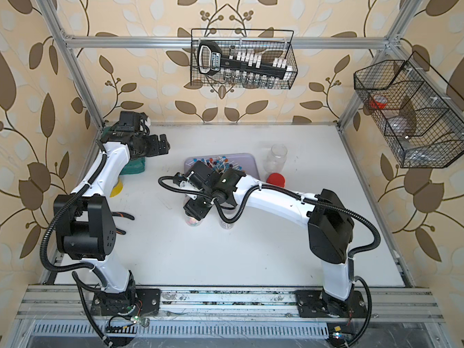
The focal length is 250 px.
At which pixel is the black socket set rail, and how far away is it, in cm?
(210, 60), 87.6 cm
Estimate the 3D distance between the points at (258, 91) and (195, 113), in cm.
30.8
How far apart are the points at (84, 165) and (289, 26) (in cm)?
101.0
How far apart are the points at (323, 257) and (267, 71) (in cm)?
58.2
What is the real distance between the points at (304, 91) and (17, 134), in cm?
107.8
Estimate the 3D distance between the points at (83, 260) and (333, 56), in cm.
106.4
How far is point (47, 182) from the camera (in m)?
0.885
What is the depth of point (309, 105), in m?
1.178
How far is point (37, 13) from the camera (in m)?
0.827
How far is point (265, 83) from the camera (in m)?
0.901
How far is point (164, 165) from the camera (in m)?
1.081
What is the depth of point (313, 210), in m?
0.493
